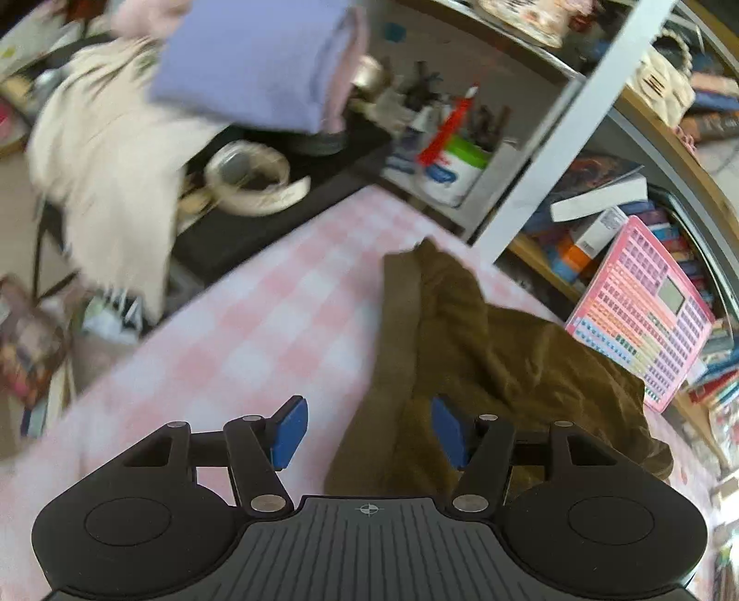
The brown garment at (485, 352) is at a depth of 26.3 centimetres.
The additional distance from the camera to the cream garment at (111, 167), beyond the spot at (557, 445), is 14.4 centimetres.
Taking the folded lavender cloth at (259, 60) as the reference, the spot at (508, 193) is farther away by 22.0 centimetres.
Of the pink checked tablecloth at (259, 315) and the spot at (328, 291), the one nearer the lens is the pink checked tablecloth at (259, 315).
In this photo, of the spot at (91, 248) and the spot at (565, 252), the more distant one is the spot at (565, 252).
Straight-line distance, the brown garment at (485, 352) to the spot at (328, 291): 14.0 centimetres.
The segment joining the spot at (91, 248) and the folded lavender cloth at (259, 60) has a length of 23.8 centimetres.
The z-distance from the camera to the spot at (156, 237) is 23.6 centimetres.
